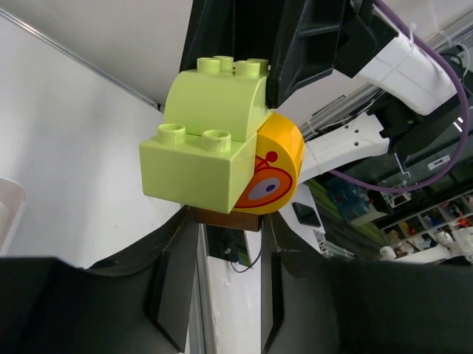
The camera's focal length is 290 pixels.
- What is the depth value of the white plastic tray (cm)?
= 29.8
